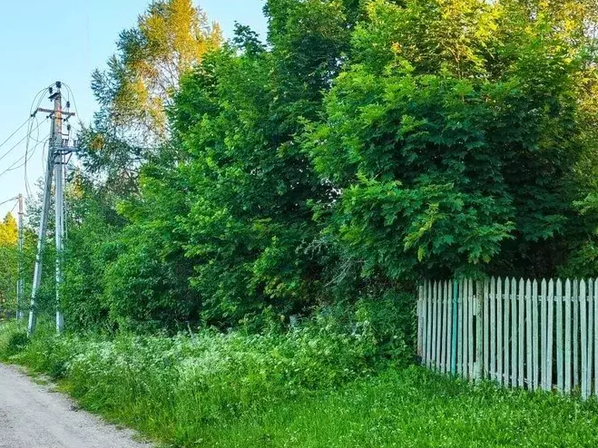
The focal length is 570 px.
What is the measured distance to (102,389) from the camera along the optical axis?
33.2 feet

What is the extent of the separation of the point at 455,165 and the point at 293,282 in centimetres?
533

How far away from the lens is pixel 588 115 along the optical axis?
9.89 metres

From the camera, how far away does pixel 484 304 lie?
26.4 feet

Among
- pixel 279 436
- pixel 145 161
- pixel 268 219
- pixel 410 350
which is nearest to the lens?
pixel 279 436

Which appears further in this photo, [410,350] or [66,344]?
[66,344]

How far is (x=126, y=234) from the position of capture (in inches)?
798

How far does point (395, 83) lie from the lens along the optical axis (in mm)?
8146

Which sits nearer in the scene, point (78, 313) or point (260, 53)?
point (260, 53)

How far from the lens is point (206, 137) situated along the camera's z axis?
15909 mm

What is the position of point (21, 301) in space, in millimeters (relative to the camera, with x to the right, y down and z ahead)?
(-10972, 3120, 23629)

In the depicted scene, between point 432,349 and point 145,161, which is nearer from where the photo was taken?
point 432,349

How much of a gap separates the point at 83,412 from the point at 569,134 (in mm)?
9052

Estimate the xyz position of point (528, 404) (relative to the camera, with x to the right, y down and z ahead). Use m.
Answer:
(2.72, 2.14, 6.40)

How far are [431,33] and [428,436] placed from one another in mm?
6522

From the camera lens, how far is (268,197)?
43.9 feet

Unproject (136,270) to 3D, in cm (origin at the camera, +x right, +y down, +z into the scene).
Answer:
(-481, 141, 1746)

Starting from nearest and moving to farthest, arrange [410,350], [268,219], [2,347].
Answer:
[410,350] → [268,219] → [2,347]

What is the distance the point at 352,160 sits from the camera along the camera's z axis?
8.79 m

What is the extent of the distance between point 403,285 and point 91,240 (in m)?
15.2

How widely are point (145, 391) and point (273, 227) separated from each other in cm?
486

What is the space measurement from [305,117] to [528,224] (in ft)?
19.5

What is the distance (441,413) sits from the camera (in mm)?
6318
